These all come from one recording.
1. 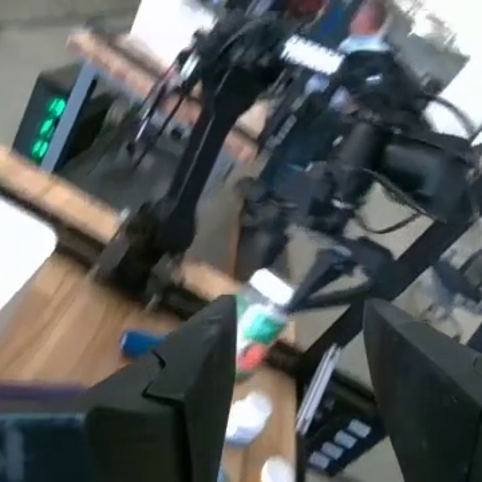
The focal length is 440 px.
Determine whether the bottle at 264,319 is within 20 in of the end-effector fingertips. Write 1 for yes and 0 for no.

1

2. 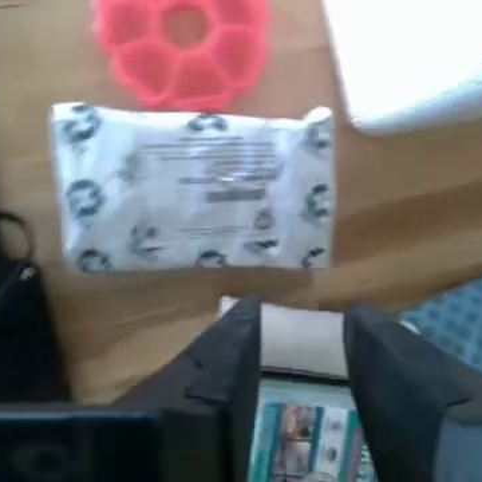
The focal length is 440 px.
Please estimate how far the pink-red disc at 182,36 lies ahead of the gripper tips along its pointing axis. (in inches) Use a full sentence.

Along where the gripper points, the separation between its tips and the pink-red disc at 182,36 is 9.9 in.

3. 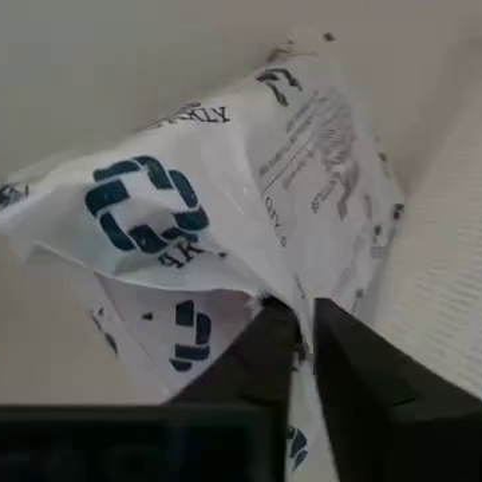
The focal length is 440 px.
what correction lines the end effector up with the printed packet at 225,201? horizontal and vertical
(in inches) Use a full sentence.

Getting the TCP in line with the printed packet at 225,201 takes 0.7 in to the left and 1.3 in up.

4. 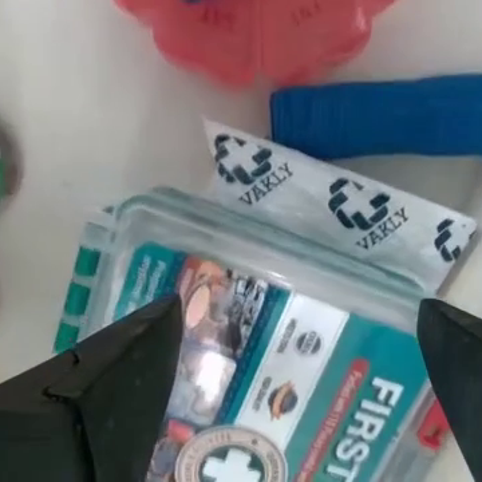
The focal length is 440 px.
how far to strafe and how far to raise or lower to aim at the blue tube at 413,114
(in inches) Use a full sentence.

The planar move that aligns the end effector with the blue tube at 413,114 is 1.9 in to the right and 1.8 in up.

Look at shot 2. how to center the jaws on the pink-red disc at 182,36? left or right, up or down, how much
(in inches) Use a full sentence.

The gripper is lined up with the pink-red disc at 182,36 once it moves 2.9 in to the left and 3.6 in up.

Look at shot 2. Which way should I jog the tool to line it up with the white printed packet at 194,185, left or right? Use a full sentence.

Relative to my fingers, the white printed packet at 194,185 is on my left.

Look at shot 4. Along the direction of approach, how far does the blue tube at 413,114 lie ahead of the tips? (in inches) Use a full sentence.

The approach-axis offset between the TCP and the blue tube at 413,114 is 3.3 in.

